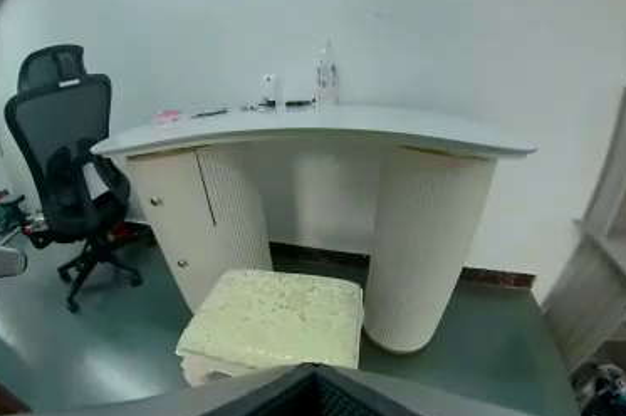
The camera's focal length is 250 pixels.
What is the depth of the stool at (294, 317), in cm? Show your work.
True size ≈ 36.1 cm
Edge pixels: (184, 331), (361, 310)
Size in pixels = √((361 − 184)² + (331 − 310)²) = 178 px
Depth = focal length × true size / size in pixels = 250 × 36.1 / 178 = 50.7 cm
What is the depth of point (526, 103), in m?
0.67
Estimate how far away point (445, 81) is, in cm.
71.3
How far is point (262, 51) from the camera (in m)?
0.78
